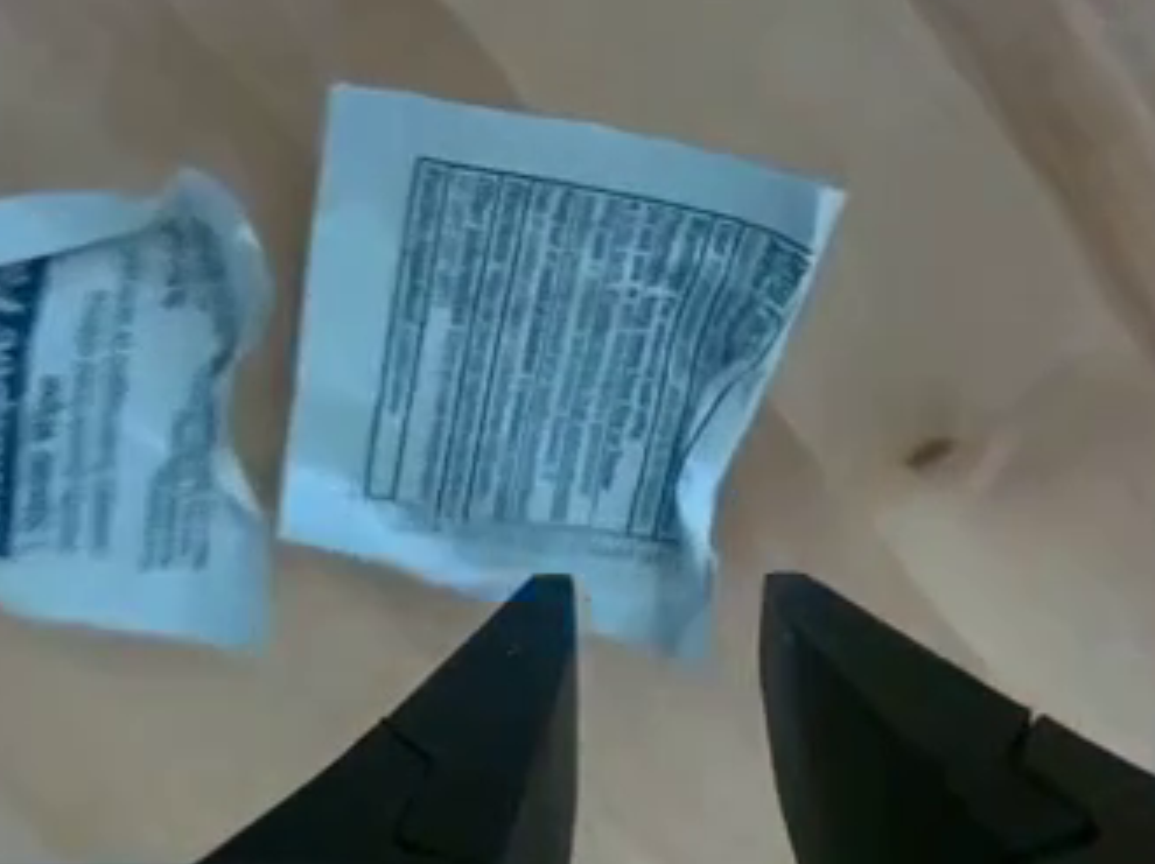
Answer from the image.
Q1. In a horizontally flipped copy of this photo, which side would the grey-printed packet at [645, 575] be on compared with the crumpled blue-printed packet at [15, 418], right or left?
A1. Left.

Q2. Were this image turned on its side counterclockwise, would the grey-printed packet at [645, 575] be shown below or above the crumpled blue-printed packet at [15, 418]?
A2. Above.

